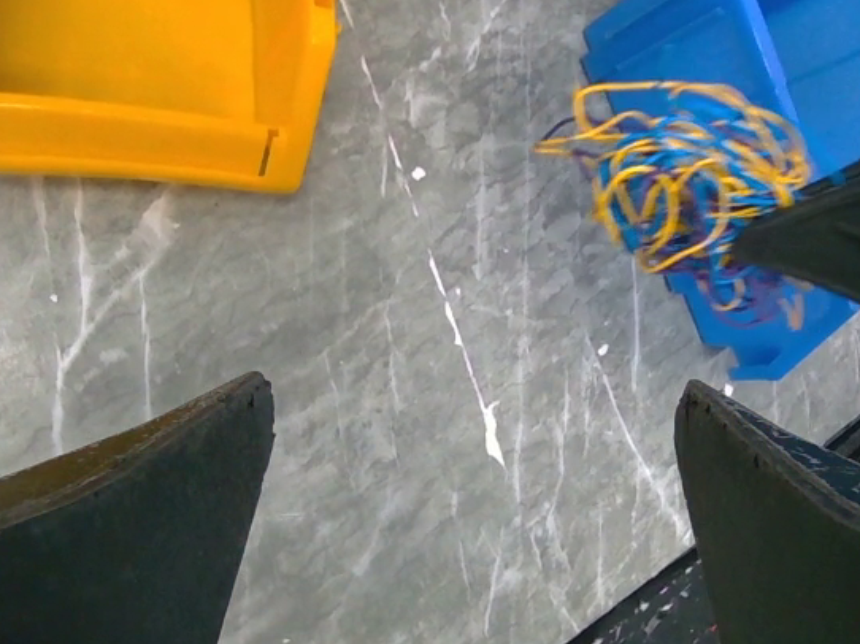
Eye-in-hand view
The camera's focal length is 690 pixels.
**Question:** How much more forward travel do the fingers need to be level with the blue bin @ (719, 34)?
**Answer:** 22.7 cm

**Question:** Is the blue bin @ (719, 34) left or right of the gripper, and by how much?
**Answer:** right: 10.8 cm

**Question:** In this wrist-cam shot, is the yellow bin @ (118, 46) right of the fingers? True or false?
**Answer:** false

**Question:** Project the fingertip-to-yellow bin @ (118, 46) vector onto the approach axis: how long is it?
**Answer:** 17.1 cm

